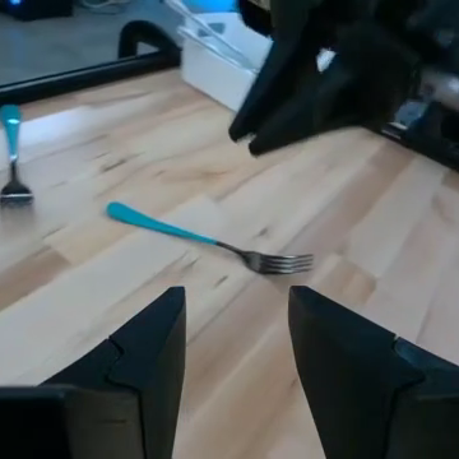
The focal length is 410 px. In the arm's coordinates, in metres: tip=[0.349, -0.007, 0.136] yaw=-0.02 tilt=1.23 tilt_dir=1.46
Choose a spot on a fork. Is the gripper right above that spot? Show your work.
Fork: at (263, 263)
Spot straight below the gripper: below the image
Error right in the image ≈ 0.076 m
Error up in the image ≈ 0.174 m
Image right, in the arm's axes = (cos(yaw), sin(yaw)) = (cos(-0.02), sin(-0.02)) = (1.000, -0.020)
Image up, in the arm's axes = (-sin(yaw), cos(yaw)) = (0.020, 1.000)
Move = error right × image right + error up × image up = 0.076 × (1.000, -0.020) + 0.174 × (0.020, 1.000) = (0.079, 0.172) m
Target = tip + move = (0.349, -0.007) + (0.079, 0.172) = (0.428, 0.165) m
Distance to move = √(0.079² + 0.172²) = 0.189 m
Lined up (within 0.02 m)? 0.189 ≥ 0.02, so no
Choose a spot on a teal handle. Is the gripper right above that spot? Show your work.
Teal handle: at (121, 212)
Spot straight below the gripper: below the image
Error right in the image ≈ -0.046 m
Error up in the image ≈ 0.210 m
Image right, in the arm's axes = (cos(yaw), sin(yaw)) = (cos(-0.02), sin(-0.02)) = (1.000, -0.020)
Image up, in the arm's axes = (-sin(yaw), cos(yaw)) = (0.020, 1.000)
Move = error right × image right + error up × image up = -0.046 × (1.000, -0.020) + 0.210 × (0.020, 1.000) = (-0.042, 0.211) m
Target = tip + move = (0.349, -0.007) + (-0.042, 0.211) = (0.307, 0.204) m
Distance to move = √((-0.042)² + 0.211²) = 0.215 m
Lined up (within 0.02 m)? 0.215 ≥ 0.02, so no
